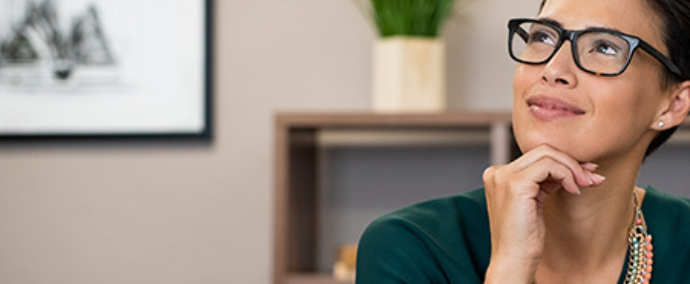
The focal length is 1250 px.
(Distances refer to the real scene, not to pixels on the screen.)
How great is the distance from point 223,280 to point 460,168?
26.9 inches

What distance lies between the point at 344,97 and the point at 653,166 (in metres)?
0.80

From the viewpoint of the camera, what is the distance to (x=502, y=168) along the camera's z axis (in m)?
1.32

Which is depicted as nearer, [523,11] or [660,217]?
[660,217]

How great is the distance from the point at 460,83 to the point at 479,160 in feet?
0.66

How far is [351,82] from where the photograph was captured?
10.5ft

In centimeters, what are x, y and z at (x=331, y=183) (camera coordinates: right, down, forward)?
(-3, 11, 323)

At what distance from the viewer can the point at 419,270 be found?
134cm

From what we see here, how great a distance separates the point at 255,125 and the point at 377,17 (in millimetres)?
481

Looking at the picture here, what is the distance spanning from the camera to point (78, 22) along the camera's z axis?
3369 mm

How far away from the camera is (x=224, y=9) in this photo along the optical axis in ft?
10.8

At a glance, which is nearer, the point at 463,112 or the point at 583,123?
the point at 583,123

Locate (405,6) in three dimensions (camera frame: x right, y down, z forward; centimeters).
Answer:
(14, -32, 295)

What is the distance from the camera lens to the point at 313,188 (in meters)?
3.20

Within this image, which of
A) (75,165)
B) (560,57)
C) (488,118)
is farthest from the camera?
(75,165)

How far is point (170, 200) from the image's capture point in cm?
330

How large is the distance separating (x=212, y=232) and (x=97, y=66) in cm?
53

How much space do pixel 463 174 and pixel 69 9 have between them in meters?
1.13

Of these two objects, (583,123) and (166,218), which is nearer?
(583,123)

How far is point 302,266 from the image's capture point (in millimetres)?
3082

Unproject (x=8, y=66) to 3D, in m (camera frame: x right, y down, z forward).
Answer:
(-0.89, -0.20, 3.41)

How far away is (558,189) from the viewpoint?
1450 mm

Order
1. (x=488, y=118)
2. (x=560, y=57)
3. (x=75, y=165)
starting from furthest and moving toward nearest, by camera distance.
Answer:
1. (x=75, y=165)
2. (x=488, y=118)
3. (x=560, y=57)
